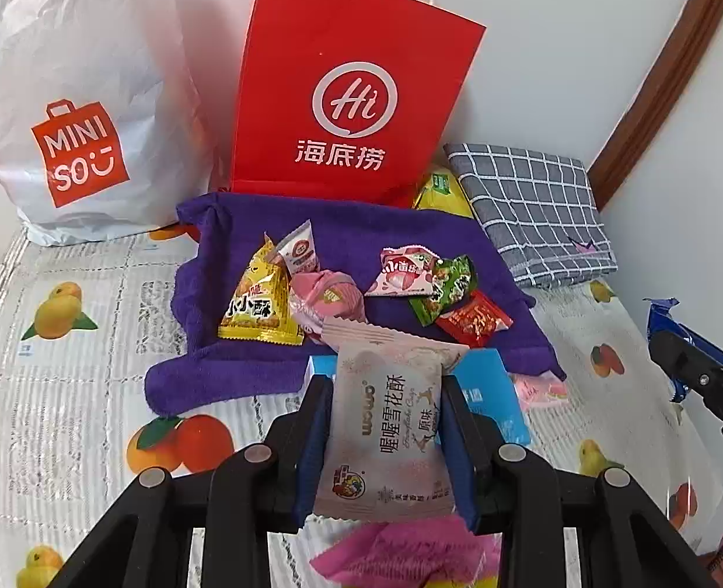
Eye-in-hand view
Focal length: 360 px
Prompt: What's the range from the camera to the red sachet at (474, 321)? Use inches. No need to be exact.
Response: 14 inches

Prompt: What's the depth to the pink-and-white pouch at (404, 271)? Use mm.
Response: 351 millimetres

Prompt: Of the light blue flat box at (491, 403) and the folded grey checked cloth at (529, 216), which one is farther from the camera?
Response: the folded grey checked cloth

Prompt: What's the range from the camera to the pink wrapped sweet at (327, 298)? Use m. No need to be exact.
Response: 0.26 metres

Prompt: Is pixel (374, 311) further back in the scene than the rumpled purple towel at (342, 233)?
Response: no

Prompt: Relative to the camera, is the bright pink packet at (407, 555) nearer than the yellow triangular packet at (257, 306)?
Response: yes

